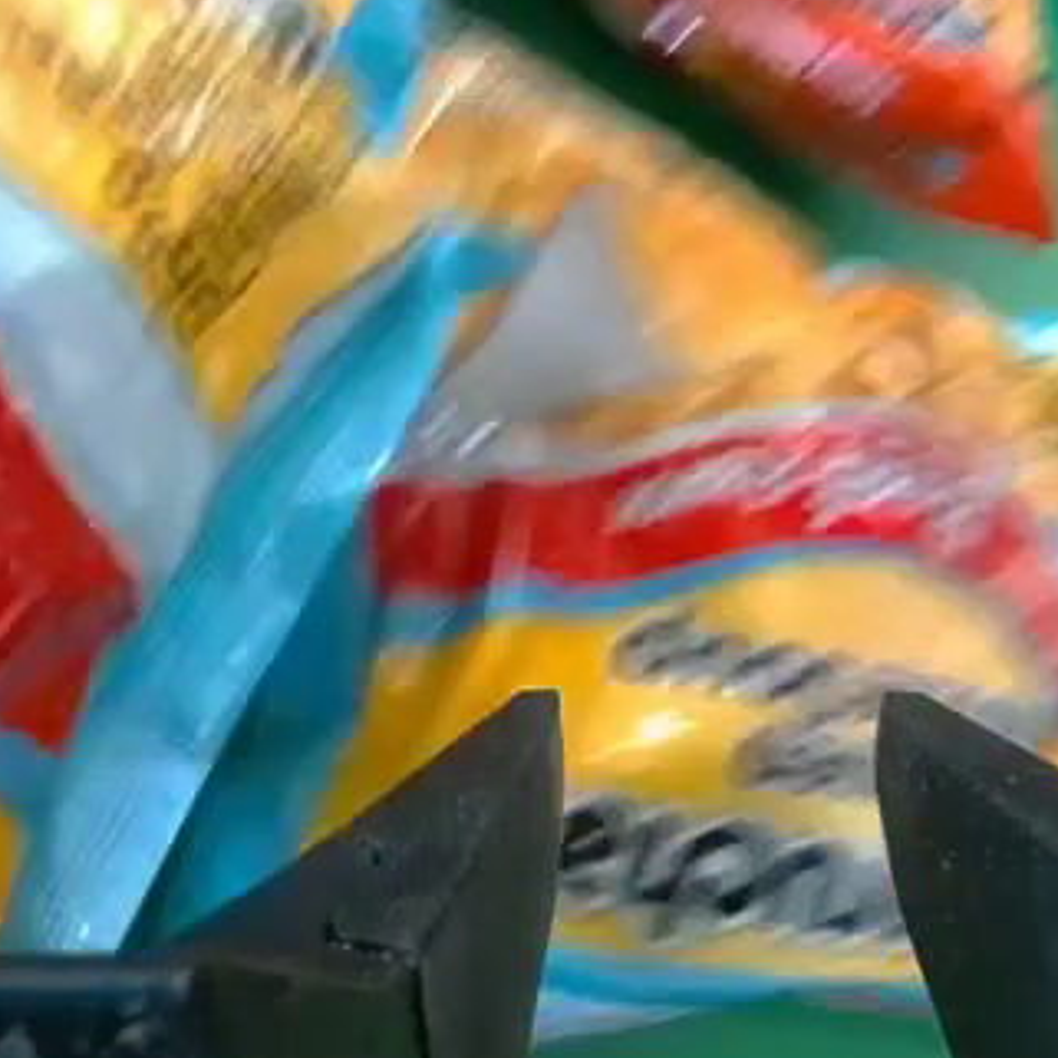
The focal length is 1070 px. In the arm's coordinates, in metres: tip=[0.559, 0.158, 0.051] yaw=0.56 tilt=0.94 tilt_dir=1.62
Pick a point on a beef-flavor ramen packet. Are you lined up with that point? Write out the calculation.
Beef-flavor ramen packet: pixel (11, 281)
Going straight down, the gripper lands at: (683, 752)
Error right in the image ≈ -0.071 m
Error up in the image ≈ 0.020 m
Image right, in the arm's axes = (cos(yaw), sin(yaw)) = (cos(0.56), sin(0.56)) = (0.847, 0.531)
Image up, in the arm's axes = (-sin(yaw), cos(yaw)) = (-0.531, 0.847)
Move = error right × image right + error up × image up = -0.071 × (0.847, 0.531) + 0.020 × (-0.531, 0.847) = (-0.071, -0.021) m
Target = tip + move = (0.559, 0.158) + (-0.071, -0.021) = (0.488, 0.137) m
Distance to move = √((-0.071)² + (-0.021)²) = 0.074 m
Lined up (within 0.02 m)? 0.074 ≥ 0.02, so no
